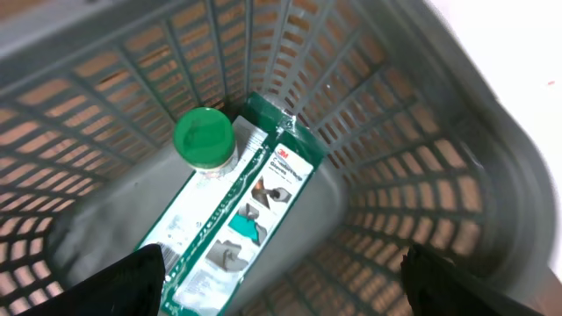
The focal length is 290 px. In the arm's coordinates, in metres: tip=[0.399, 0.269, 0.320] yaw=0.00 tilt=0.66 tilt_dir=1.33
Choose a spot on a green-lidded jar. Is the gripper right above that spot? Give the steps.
Green-lidded jar: at (204, 132)
Spot straight below the gripper: (241, 221)
Offset right in the picture ≈ -0.048 m
Offset up in the picture ≈ 0.099 m
Picture right, in the arm's axes = (cos(yaw), sin(yaw)) = (cos(0.00), sin(0.00)) = (1.000, 0.000)
Picture up, in the arm's axes = (-sin(yaw), cos(yaw)) = (0.000, 1.000)
Move = offset right * picture right + offset up * picture up = -0.048 * (1.000, 0.000) + 0.099 * (0.000, 1.000) = (-0.048, 0.099) m
Target = tip + move = (0.399, 0.269) + (-0.048, 0.099) = (0.351, 0.368) m
Length of the move = sqrt((-0.048)^2 + 0.099^2) = 0.110 m
Lined up (within 0.02 m)? 0.110 >= 0.02, so no
